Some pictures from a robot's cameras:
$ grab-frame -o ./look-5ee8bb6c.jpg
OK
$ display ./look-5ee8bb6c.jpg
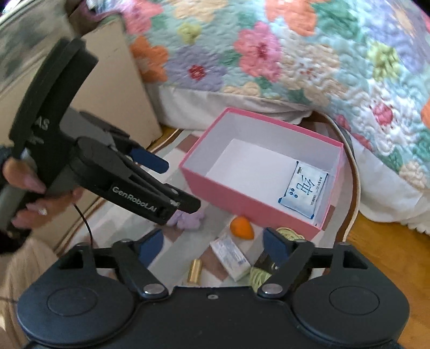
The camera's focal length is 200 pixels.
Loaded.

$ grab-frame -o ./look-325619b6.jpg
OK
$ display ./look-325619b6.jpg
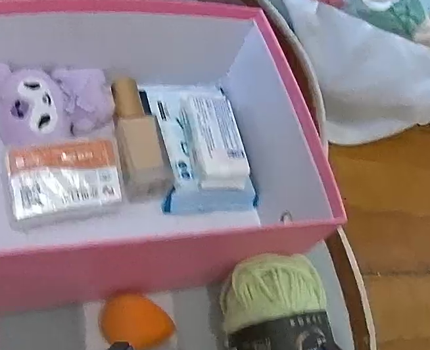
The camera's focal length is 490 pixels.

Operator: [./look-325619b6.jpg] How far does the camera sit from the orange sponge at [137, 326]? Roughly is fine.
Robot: approx. 31 cm
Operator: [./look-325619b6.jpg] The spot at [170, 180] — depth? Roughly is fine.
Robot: approx. 38 cm
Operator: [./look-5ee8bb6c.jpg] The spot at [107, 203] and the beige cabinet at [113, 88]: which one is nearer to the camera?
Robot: the beige cabinet at [113, 88]
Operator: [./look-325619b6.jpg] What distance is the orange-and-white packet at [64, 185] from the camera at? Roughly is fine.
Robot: approx. 34 cm
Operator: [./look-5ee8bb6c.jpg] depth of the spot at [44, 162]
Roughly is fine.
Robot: approx. 10 cm
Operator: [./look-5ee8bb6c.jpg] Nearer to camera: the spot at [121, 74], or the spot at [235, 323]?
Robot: the spot at [235, 323]
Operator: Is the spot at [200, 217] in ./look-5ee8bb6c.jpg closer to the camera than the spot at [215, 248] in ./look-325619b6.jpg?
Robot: nope
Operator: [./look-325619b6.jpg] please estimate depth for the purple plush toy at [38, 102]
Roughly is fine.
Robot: approx. 36 cm
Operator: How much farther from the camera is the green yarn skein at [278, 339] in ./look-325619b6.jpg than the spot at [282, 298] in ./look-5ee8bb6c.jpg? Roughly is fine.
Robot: 24 cm
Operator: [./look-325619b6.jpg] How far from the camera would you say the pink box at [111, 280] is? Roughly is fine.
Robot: approx. 30 cm
